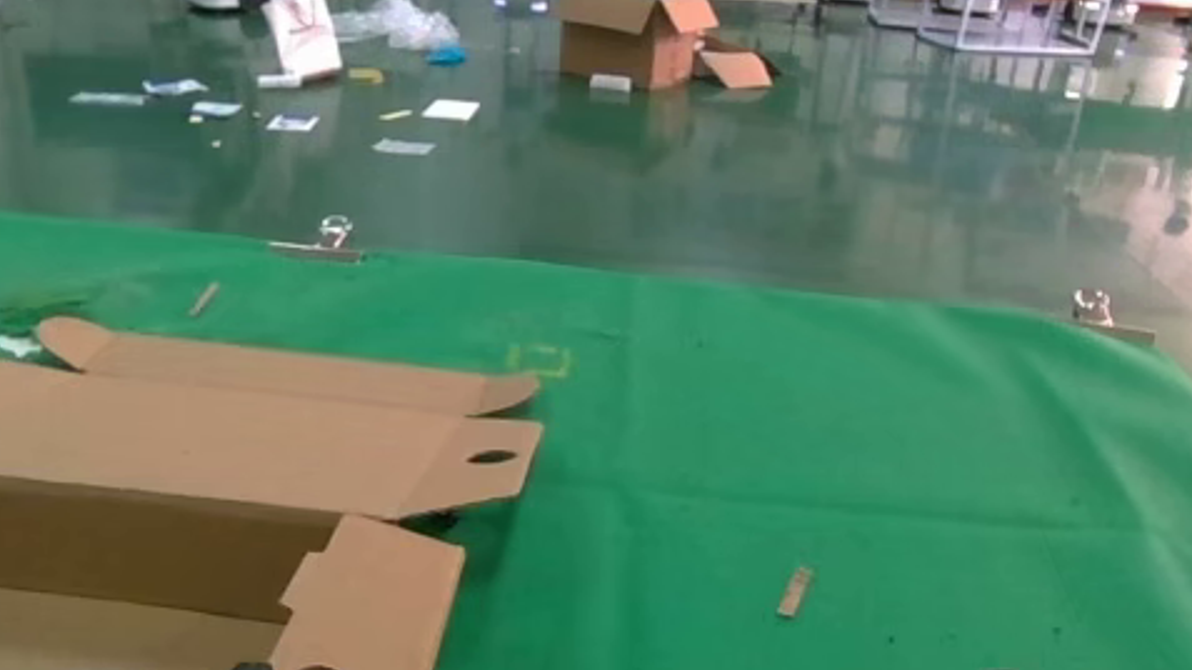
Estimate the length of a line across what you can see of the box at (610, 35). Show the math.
Physical span ≈ 55.7 cm
Endpoints: (564, 32), (696, 43)
Apparent span = √((696 - 564)² + (43 - 32)²) = 132 px
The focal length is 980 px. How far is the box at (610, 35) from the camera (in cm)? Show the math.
Depth = focal length × physical span / apparent span = 980 × 55.7 / 132 = 413.5 cm
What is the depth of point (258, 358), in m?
0.605
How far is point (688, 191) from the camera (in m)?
3.138
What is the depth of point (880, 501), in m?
0.509
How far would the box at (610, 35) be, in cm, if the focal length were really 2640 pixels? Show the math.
Depth = focal length × physical span / apparent span = 2640 × 55.7 / 132 = 1114.0 cm
